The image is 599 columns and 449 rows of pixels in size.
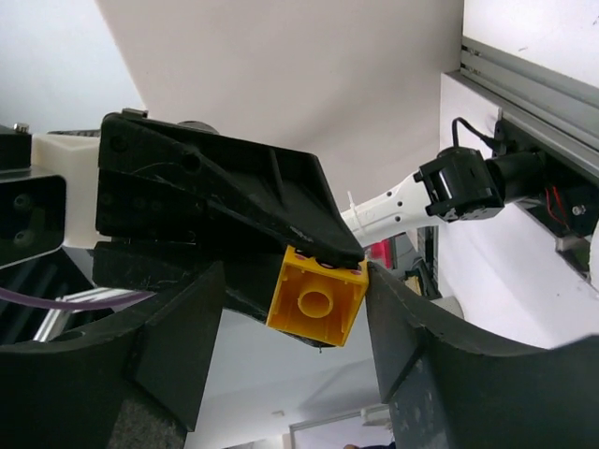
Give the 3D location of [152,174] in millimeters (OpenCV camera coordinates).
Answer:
(-67, -20, 158)

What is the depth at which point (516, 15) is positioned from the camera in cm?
44.8

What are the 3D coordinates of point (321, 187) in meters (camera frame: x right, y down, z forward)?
(0.007, -0.016, 0.175)

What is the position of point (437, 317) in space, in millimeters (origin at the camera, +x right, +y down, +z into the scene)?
(31, 23, 88)

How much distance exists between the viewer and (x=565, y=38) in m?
0.382

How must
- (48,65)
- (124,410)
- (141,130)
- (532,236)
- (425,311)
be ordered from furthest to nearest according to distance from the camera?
(48,65) → (532,236) → (141,130) → (425,311) → (124,410)

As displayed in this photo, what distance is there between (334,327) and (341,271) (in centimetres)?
2.4

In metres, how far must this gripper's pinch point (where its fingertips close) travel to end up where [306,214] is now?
0.023

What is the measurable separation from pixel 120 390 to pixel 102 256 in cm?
12.6

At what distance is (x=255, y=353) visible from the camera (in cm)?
269.4

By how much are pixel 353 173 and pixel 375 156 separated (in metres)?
0.059

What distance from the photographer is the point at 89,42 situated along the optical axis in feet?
5.359

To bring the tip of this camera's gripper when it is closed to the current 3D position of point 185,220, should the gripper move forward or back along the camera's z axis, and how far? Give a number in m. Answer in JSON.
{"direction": "forward", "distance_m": 0.033}

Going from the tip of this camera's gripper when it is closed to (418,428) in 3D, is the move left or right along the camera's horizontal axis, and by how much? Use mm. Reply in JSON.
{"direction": "right", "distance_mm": 29}

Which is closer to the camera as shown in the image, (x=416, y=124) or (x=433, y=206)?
(x=433, y=206)

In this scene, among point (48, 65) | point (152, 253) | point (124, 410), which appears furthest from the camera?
point (48, 65)

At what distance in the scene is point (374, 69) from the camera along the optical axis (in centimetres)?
66.6

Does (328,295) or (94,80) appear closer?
(328,295)

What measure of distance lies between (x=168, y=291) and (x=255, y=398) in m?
2.946

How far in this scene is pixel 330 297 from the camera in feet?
0.431

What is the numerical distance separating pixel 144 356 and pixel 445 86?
0.723 m

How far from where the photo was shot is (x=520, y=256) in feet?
1.893

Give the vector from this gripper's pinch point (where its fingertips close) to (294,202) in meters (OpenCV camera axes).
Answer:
(0.000, -0.027, 0.010)

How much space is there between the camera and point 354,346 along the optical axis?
2606 mm

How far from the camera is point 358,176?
80.3cm

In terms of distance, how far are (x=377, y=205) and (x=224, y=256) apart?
0.329m
